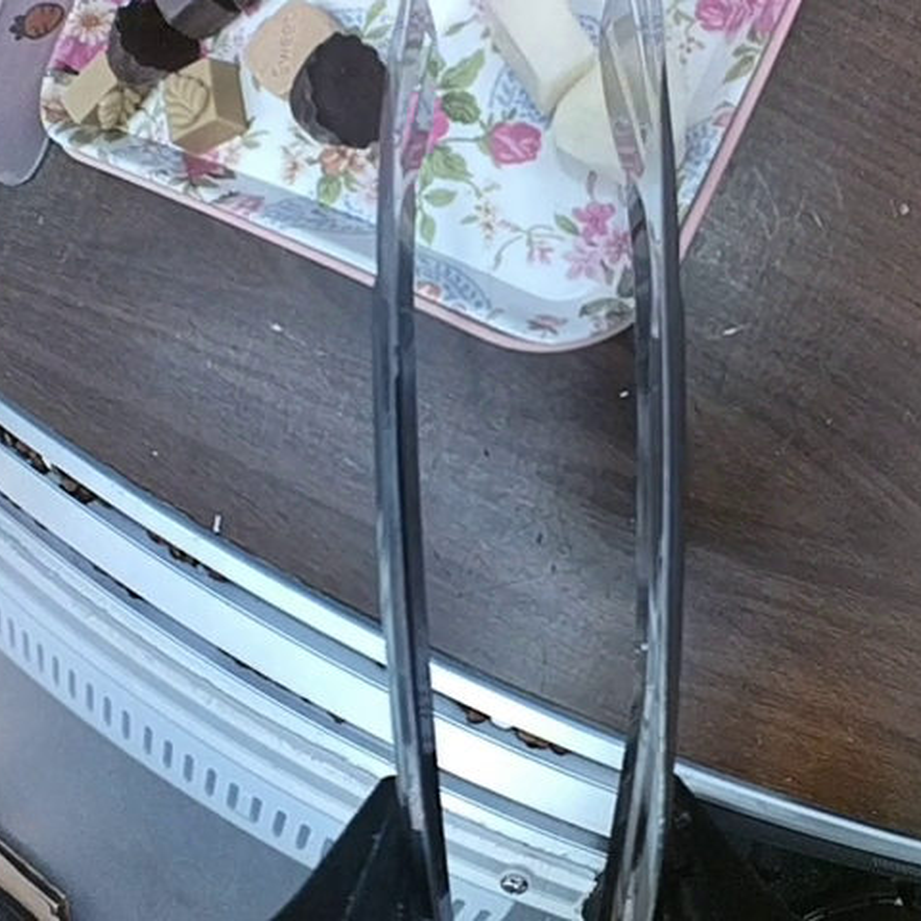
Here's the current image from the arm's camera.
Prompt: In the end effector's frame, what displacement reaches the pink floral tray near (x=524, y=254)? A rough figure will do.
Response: To get to the pink floral tray: 1 millimetre to the left, 70 millimetres up and 99 millimetres forward.

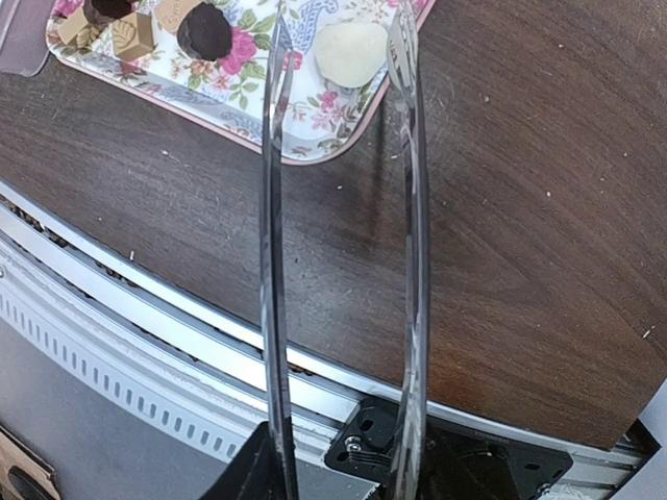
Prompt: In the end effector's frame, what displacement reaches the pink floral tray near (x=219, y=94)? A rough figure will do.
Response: To get to the pink floral tray: 63 millimetres to the left, 93 millimetres up and 117 millimetres forward.

